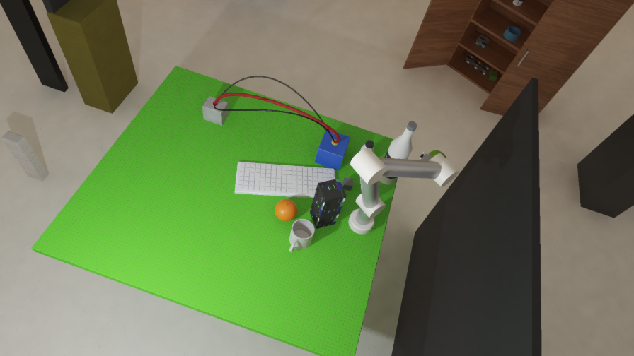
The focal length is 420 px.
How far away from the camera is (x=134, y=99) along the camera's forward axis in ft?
8.074

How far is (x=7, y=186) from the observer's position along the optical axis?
6.701 feet

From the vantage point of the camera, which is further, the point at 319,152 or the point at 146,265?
the point at 319,152

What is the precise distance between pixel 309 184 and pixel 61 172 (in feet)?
4.564

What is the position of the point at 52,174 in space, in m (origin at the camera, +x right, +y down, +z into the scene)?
(-1.323, -0.019, 2.116)

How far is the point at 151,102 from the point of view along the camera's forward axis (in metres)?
1.652

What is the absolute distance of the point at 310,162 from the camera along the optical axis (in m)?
1.605

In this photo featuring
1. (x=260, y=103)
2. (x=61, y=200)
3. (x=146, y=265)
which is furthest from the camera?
(x=61, y=200)

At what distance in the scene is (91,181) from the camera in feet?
4.660

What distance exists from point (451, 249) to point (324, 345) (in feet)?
2.021

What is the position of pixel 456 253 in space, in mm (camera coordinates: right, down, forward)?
(490, 268, 1494)

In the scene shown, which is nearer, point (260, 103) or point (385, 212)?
point (385, 212)

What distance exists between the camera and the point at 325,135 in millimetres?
1577

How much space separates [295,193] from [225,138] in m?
0.357

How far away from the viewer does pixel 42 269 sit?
6.081 feet

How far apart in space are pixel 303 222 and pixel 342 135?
15.29 inches

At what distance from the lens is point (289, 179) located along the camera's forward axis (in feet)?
5.009

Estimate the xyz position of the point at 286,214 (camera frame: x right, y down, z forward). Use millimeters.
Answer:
(-101, 120, 1398)

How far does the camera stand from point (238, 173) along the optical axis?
4.961 ft

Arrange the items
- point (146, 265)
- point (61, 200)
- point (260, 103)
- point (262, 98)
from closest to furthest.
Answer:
point (146, 265), point (262, 98), point (260, 103), point (61, 200)

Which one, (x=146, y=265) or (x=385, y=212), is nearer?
(x=146, y=265)

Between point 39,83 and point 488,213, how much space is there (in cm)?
247.3

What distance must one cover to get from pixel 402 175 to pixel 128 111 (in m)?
1.860
